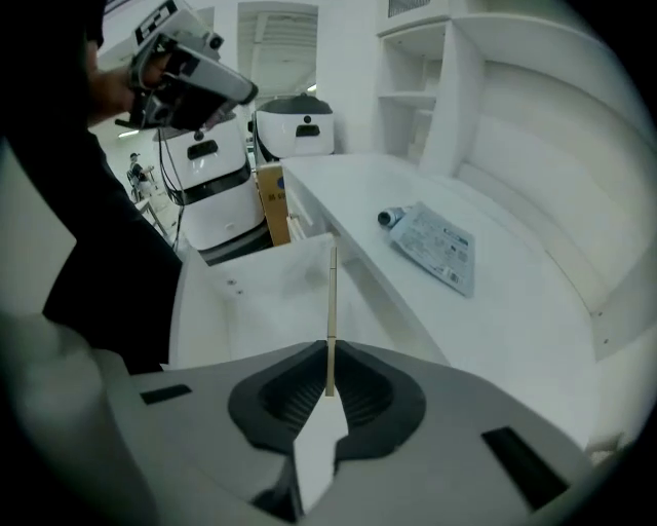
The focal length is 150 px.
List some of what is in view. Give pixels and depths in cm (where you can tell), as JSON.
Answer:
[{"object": "drawer", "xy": [258, 299], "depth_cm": 26.2}, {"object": "packet", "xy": [440, 246], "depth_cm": 17.2}, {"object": "thin beige makeup stick", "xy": [331, 303]}]

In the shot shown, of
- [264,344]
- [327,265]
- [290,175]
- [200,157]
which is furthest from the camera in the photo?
[200,157]

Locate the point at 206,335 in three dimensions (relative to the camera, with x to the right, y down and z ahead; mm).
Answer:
(-160, 92, 160)

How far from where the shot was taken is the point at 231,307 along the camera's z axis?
0.247 m

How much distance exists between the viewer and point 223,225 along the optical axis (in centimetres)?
88.8

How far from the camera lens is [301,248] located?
248 millimetres

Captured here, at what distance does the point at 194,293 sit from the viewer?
0.163m

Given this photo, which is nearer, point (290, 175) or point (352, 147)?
point (290, 175)

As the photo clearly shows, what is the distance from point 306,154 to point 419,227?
3.494 feet

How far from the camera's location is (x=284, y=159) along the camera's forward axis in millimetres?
472

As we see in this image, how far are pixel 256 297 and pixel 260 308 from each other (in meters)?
0.025

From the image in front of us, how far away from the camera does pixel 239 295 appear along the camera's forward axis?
25.4 cm

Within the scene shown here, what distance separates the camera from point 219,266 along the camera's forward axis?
20.4 cm

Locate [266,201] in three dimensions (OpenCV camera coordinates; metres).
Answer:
(-0.358, -0.353, 0.801)

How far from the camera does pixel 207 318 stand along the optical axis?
0.577 ft

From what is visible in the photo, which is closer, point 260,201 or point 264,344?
point 264,344

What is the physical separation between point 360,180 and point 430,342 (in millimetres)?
335

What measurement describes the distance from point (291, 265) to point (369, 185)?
0.229 meters
